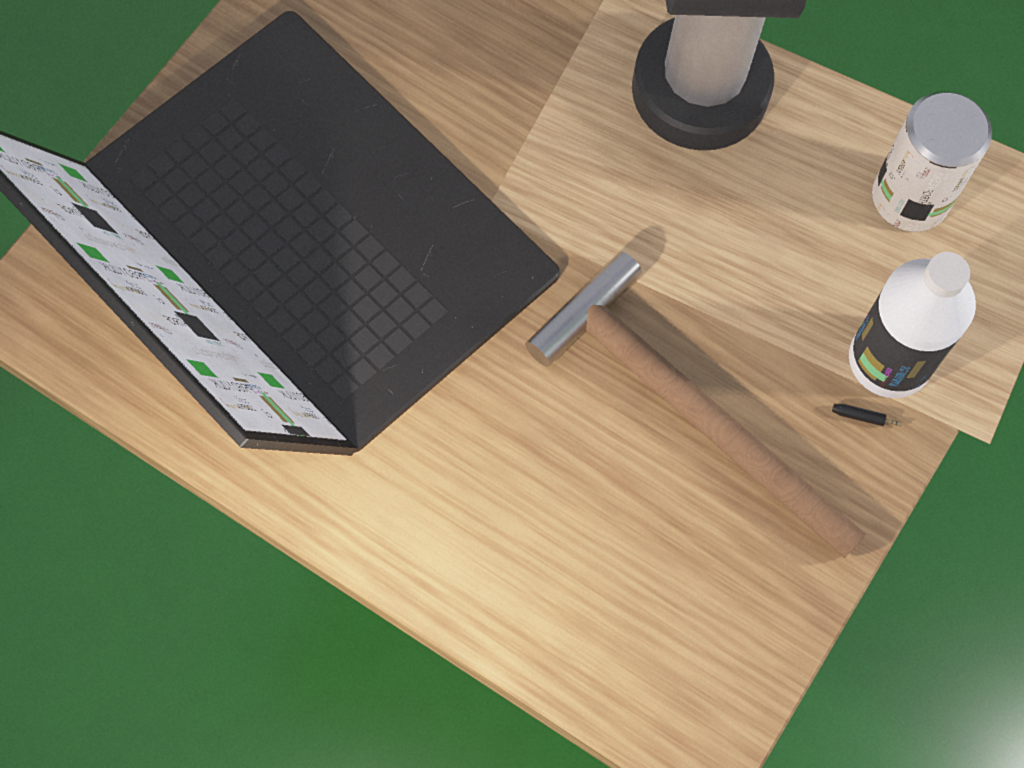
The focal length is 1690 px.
estimated depth of the plug at (863, 415) (m) = 1.3
the hammer at (685, 397) depth (from camera) (m) = 1.3
the bottle at (913, 325) depth (from camera) (m) = 1.2
real distance the bottle at (913, 325) to the hammer at (685, 397) (m) = 0.2
camera range to the can at (931, 160) (m) = 1.3
